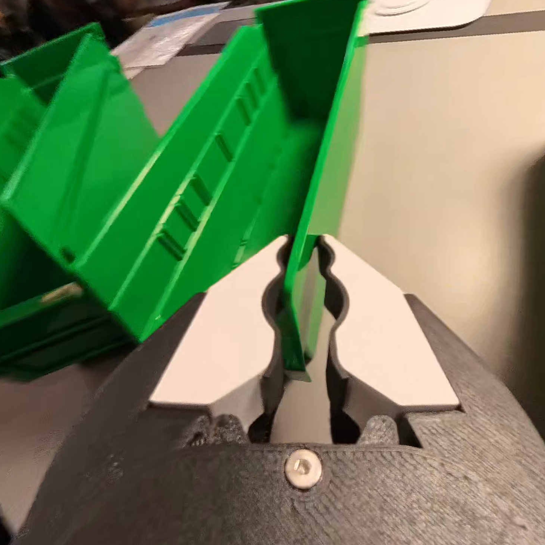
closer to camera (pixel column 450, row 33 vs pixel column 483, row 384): pixel column 483, row 384
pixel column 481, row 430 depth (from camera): 0.06 meters
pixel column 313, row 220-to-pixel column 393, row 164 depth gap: 0.12 meters
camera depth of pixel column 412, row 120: 0.27 meters
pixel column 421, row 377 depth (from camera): 0.07 meters
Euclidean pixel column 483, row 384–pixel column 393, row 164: 0.23 meters
